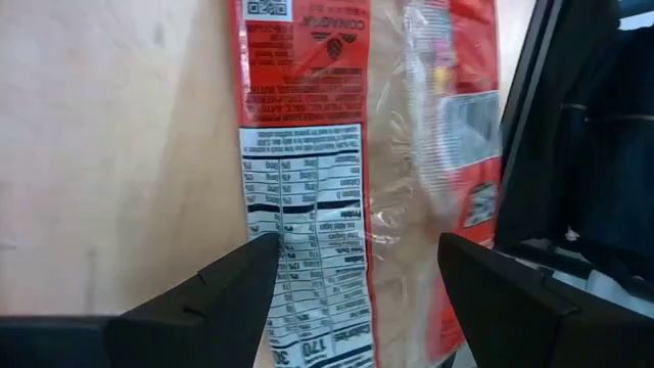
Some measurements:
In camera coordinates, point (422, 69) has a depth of 11.5 centimetres.
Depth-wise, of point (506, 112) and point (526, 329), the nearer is point (526, 329).
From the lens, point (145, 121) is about 8.6 centimetres away.
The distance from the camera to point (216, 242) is 10.2 centimetres.
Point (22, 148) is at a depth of 7.5 centimetres.
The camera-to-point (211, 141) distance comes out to 9.6 centimetres.
